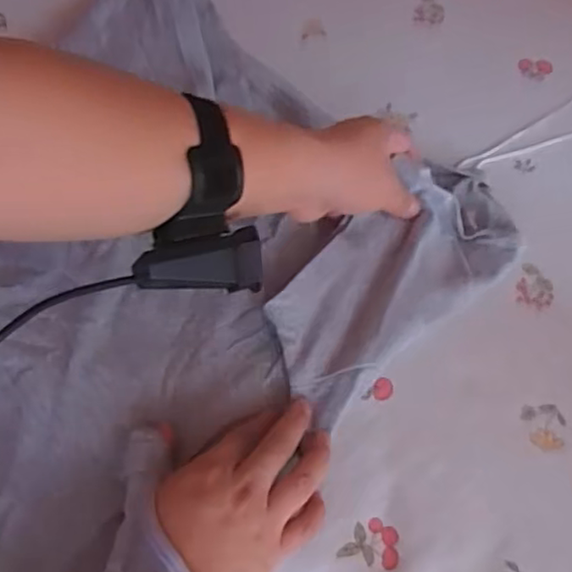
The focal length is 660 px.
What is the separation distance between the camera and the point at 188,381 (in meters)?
0.445

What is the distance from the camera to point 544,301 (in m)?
0.504

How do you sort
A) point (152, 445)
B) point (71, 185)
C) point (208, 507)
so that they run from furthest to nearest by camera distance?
point (152, 445) → point (208, 507) → point (71, 185)

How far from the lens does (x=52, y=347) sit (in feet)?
1.451

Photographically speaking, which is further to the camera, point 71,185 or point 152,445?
point 152,445

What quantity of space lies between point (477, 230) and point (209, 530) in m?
0.299

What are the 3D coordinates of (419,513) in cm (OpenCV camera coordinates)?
(8.3, 14.5, 42.4)

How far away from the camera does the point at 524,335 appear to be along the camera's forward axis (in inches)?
19.07

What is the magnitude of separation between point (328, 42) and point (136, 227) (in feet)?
1.041

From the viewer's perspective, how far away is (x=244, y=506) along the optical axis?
1.216 feet

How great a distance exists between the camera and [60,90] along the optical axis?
0.306 metres

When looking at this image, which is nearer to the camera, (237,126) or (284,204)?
(237,126)

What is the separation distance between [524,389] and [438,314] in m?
0.077

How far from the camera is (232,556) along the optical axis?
1.165 ft

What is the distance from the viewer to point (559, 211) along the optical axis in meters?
0.543

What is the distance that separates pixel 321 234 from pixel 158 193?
0.182m

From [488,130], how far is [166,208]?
31.6cm

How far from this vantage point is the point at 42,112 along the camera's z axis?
0.302 m

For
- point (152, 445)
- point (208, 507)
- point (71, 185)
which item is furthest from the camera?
point (152, 445)

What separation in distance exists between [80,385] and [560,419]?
32.5 cm

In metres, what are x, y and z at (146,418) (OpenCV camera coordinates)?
(-0.095, 0.089, 0.431)

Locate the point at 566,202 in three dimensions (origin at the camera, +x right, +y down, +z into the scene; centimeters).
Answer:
(21.8, -6.4, 54.6)

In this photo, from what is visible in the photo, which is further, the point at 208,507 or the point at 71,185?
the point at 208,507
